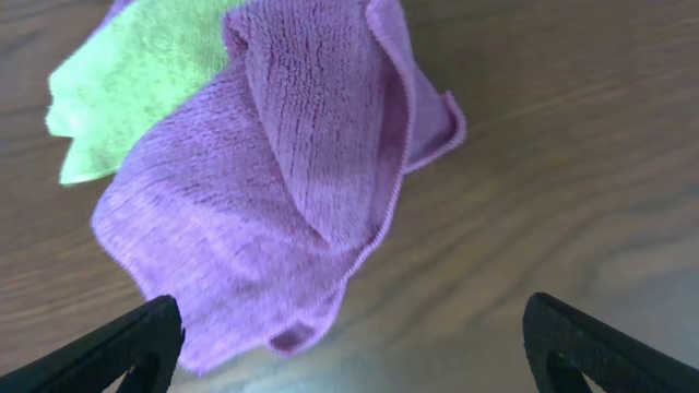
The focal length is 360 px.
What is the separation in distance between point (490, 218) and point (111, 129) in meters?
0.235

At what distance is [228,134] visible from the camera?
180 millimetres

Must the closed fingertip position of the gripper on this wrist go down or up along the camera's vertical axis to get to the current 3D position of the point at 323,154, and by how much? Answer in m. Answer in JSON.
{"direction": "up", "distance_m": 0.056}

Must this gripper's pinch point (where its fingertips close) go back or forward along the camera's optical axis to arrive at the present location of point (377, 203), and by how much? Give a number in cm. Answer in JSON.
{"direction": "forward", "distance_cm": 10.5}

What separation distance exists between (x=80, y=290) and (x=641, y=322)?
35.1 centimetres

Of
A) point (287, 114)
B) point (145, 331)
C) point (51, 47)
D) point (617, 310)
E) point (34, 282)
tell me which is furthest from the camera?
point (51, 47)

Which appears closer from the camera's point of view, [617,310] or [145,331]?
[145,331]

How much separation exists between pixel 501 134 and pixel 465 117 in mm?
25

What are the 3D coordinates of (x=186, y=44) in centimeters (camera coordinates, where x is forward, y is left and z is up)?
(17.5, 7.9, 7.5)

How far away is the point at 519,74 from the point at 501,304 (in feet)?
0.474

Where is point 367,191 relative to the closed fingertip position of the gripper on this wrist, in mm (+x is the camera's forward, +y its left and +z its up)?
(101, -12, 37)

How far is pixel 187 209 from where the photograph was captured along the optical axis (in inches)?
7.54

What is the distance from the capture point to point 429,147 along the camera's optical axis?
0.223m

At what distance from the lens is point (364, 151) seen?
0.193 m

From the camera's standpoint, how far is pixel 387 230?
222mm

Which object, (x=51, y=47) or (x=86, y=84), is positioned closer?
(x=86, y=84)

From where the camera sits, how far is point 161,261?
0.218 metres

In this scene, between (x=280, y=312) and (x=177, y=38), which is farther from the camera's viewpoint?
(x=280, y=312)

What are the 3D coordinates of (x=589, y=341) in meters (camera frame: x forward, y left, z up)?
(0.070, -0.049, -0.029)

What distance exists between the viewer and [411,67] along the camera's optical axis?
0.652 ft

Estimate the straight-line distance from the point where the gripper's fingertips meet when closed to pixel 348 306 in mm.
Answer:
128

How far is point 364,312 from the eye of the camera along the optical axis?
21.7 cm

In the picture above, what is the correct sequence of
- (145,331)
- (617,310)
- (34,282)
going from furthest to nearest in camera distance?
(34,282) → (617,310) → (145,331)

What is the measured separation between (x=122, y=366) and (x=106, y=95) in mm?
190

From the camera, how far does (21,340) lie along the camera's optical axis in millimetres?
233

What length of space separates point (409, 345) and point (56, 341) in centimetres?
23.0

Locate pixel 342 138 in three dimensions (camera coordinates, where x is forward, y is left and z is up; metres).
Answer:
(0.186, 0.002, 0.030)
